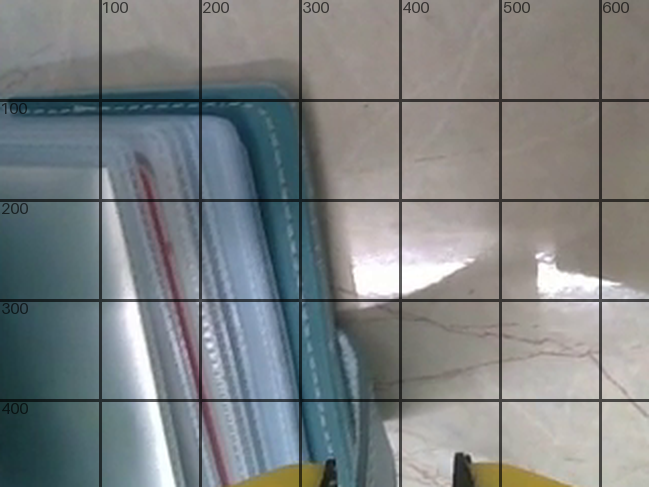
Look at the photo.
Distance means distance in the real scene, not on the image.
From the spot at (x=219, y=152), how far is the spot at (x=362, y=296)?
1.4 inches.
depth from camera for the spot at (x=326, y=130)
4.8 inches.
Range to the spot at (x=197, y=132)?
4.5 inches.
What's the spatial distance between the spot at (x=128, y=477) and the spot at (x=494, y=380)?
2.4 inches.
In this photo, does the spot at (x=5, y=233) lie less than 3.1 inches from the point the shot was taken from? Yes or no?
No.
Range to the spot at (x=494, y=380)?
5.0 inches.
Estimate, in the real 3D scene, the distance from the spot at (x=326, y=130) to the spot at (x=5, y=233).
2.0 inches.
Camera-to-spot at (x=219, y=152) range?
4.6 inches.
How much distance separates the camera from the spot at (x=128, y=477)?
5.3 inches.
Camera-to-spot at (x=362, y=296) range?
5.2 inches.
